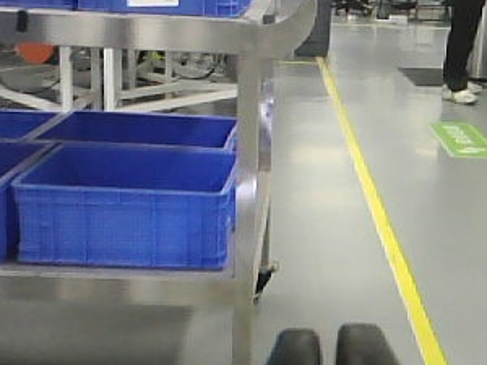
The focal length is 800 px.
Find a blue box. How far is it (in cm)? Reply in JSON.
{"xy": [117, 206], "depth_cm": 151.5}
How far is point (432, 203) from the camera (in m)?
3.20
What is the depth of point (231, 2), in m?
1.53
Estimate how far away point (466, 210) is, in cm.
316.2
